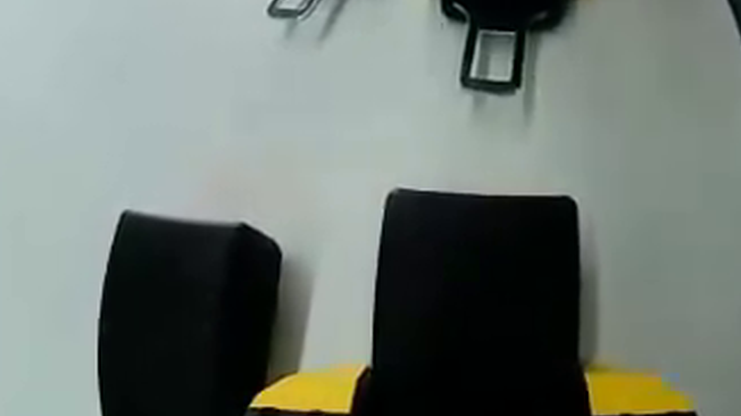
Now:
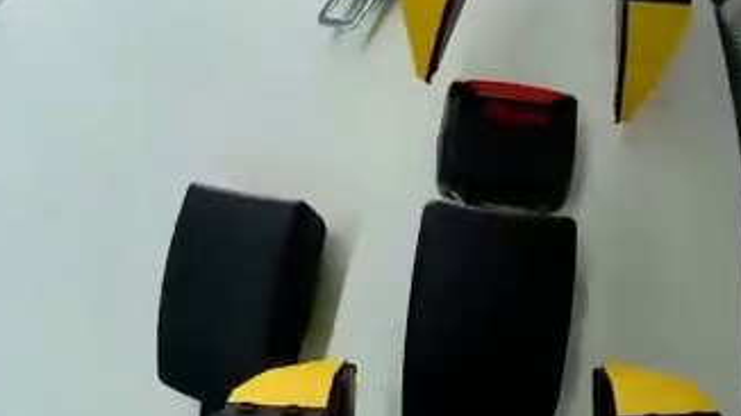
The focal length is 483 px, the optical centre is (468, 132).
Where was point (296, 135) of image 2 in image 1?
[250, 141]
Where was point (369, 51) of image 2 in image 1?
[328, 38]
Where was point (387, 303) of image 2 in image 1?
[359, 328]
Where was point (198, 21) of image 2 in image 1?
[150, 30]
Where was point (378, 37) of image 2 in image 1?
[337, 25]
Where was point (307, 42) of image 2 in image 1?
[260, 41]
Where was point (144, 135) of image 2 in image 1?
[95, 156]
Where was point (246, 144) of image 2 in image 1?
[197, 156]
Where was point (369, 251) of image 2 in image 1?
[334, 268]
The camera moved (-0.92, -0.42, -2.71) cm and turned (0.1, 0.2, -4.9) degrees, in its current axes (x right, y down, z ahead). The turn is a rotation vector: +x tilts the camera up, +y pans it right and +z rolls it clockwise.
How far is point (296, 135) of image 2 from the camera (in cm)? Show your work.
Same point in image 1: (250, 141)
Lens distortion: too large to triangulate
Depth ≈ 18.8 cm
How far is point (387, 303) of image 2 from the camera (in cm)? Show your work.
Same point in image 1: (359, 328)
Lens distortion: too large to triangulate
Depth ≈ 15.5 cm
